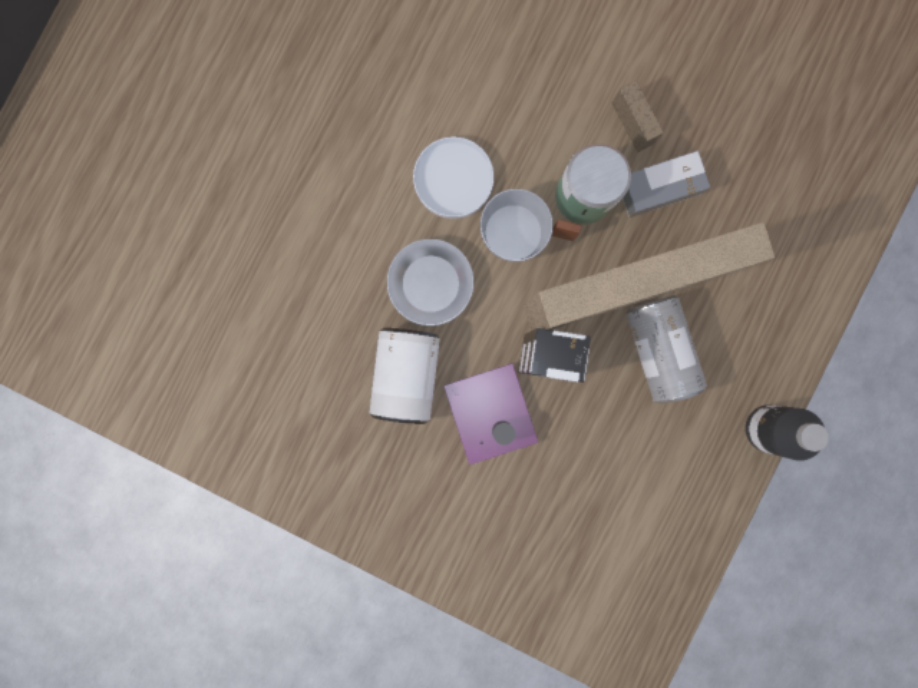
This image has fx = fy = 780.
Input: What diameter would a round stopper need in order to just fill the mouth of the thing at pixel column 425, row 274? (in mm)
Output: 104 mm
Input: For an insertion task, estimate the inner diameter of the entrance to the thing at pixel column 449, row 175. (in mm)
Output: 98 mm
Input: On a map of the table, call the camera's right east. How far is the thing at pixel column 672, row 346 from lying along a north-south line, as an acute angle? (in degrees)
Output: 18°
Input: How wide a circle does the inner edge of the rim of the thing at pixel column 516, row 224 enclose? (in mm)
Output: 84 mm
